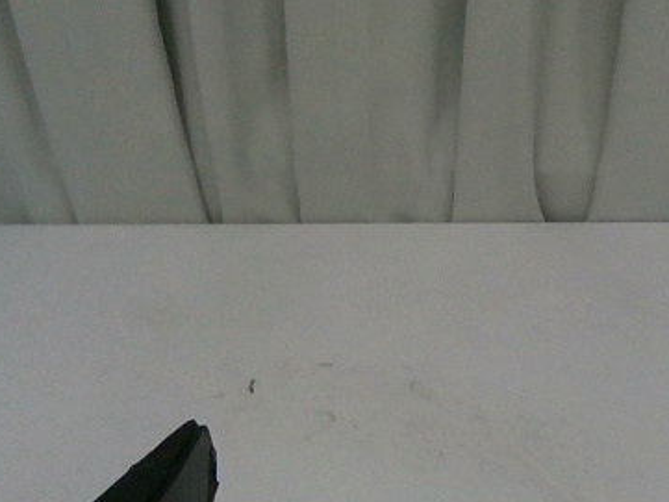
Q: Please determine how far apart the bare white table at (569, 345) and the spot at (82, 395) are. Measure in inches. Return JSON.
A: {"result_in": 13.4}
Q: Find the distance between the bare white table at (569, 345) and the camera. Measure in inches. Return JSON.
A: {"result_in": 20.5}
Q: Verify: the spot at (41, 275) has smaller depth from the camera than the spot at (443, 341). Return JSON.
A: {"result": false}
Q: Say whether the spot at (26, 360) is located less than 33 inches from the camera that shot this. Return JSON.
A: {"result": true}
Q: Determine whether the spot at (82, 395) is located at a distance greater than 12 inches from the camera. Return JSON.
A: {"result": true}
Q: Please verify whether the lens is less than 50 inches from the spot at (104, 73). Return JSON.
A: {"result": true}
Q: At what distance from the camera does the spot at (397, 349) appear in inches? Return JSON.
A: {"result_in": 21.0}
Q: Is the gap between the camera and the spot at (102, 332) smaller than 15 inches? Return JSON.
A: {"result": false}
